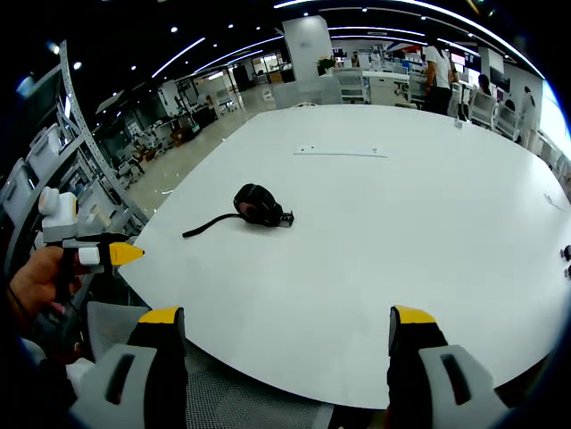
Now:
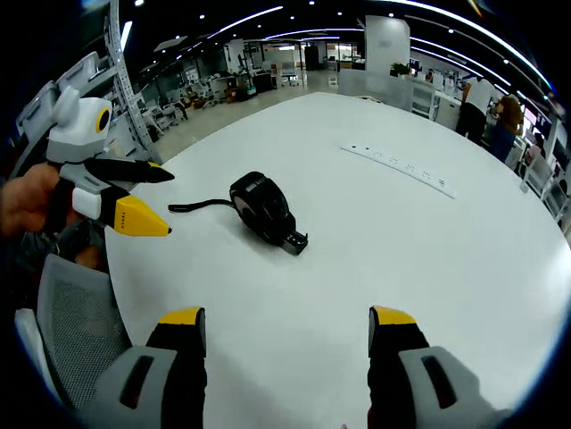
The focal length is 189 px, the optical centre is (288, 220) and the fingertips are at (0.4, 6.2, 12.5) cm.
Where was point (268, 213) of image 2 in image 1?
[265, 205]
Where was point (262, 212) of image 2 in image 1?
[261, 205]
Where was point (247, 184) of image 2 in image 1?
[246, 192]
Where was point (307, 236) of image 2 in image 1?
[292, 212]
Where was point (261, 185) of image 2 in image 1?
[255, 189]
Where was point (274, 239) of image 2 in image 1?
[273, 222]
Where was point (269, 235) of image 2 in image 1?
[269, 220]
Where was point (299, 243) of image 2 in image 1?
[289, 218]
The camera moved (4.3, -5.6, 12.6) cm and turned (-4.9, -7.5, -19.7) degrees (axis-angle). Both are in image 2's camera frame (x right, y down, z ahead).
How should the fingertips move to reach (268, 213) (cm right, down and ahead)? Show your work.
In image 1: (265, 205)
Lens distortion: small
Without the rotation = (265, 205) rotated by (4.9, 7.5, 19.7) degrees = (298, 186)
Disparity in x = 298 - 268 = 30 px
Pixels from centre = 298 - 288 = 10 px
Depth = (focal length · move right - pixels from centre · move ahead) / disparity = (189 · 4.3 - 10 · 12.6) / 30 = (812.7 - 126) / 30 = 686.7 / 30 = 22.9 cm
Right of the camera = (x - centre x) · depth / focal length = (268 - 288) · 22.9 / 189 = -2.4 cm
Down from the camera = (y - centre y) · depth / focal length = (213 - 220) · 22.9 / 189 = -0.8 cm
From the fingertips = (right, down, depth) - fingertips = (-2.4, -0.8, 22.9) - (0.4, 6.2, 12.5) = (-2.8, -7.0, 10.4) cm
Would closing now pinch that exact spot? no
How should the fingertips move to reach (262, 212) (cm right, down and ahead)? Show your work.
In image 1: (261, 205)
Lens distortion: small
Without the rotation = (261, 205) rotated by (4.9, 7.5, 19.7) degrees = (295, 185)
Disparity in x = 295 - 262 = 33 px
Pixels from centre = 295 - 288 = 7 px
Depth = (focal length · move right - pixels from centre · move ahead) / disparity = (189 · 4.3 - 7 · 12.6) / 33 = (812.7 - 88.2) / 33 = 724.5 / 33 = 22.0 cm
Right of the camera = (x - centre x) · depth / focal length = (262 - 288) · 22.0 / 189 = -3.0 cm
Down from the camera = (y - centre y) · depth / focal length = (212 - 220) · 22.0 / 189 = -0.9 cm
From the fingertips = (right, down, depth) - fingertips = (-3.0, -0.9, 22.0) - (0.4, 6.2, 12.5) = (-3.4, -7.1, 9.5) cm
Would closing now pinch that exact spot? no
